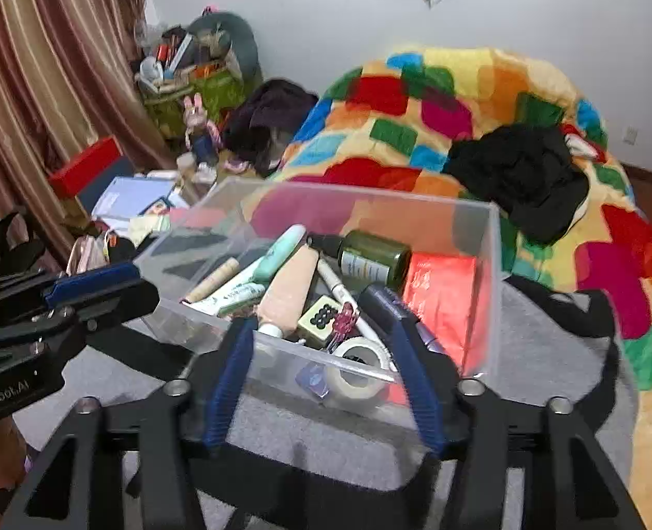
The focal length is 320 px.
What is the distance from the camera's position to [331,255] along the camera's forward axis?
0.916ft

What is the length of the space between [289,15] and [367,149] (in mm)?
1356

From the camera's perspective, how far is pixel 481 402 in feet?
0.232

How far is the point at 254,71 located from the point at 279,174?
1.364 metres

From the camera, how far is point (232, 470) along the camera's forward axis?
17.0 cm

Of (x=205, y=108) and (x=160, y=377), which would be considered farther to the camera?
(x=205, y=108)

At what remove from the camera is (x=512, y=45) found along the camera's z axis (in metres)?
1.080

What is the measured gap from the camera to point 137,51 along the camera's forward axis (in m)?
1.452

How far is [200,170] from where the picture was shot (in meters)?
1.025

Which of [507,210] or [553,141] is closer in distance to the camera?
[507,210]

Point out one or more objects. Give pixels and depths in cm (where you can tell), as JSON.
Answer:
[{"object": "clear plastic bin", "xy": [363, 196]}, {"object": "curtain", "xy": [16, 59]}, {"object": "green bottle", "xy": [374, 258], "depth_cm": 24.9}, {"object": "tape roll", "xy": [361, 370], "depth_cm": 14.2}, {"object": "dotted tile", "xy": [322, 315], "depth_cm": 23.3}, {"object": "red box", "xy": [441, 297], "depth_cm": 23.0}]

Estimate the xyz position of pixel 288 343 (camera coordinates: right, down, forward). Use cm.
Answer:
(-1.9, 4.0, 15.9)

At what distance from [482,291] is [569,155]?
566 mm

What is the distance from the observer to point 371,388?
0.157m

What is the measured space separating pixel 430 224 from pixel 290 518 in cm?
23.8

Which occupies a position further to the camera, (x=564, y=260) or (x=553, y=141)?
(x=553, y=141)

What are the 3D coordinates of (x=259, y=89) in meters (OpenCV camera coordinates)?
(-0.232, -0.607, 0.980)

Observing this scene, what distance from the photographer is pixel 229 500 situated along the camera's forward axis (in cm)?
15.3
